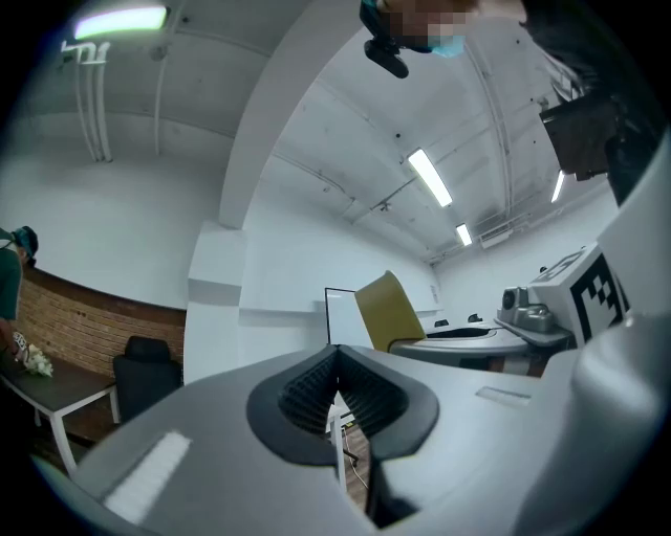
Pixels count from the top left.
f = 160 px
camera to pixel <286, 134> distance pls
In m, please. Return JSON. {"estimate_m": 1.480}
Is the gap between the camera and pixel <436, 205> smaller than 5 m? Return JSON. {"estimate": true}
